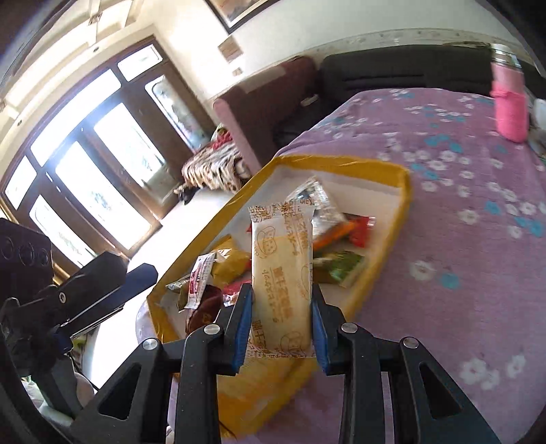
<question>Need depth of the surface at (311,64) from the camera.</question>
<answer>It's roughly 134.4 centimetres from the lens.</answer>
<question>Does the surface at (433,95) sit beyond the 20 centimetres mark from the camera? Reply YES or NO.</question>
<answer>YES</answer>
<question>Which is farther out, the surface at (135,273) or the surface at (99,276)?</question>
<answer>The surface at (135,273), I'd say.</answer>
